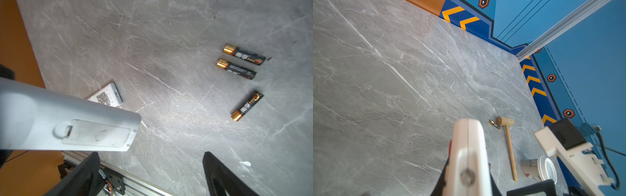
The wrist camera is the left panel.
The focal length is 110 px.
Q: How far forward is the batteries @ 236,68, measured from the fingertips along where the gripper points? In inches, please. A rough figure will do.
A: 3 inches
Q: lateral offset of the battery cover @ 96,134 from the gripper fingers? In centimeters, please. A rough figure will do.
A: 6 centimeters left
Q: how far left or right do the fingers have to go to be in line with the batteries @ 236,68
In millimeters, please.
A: 103 millimeters right
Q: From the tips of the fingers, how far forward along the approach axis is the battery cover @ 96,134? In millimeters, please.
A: 21 millimeters
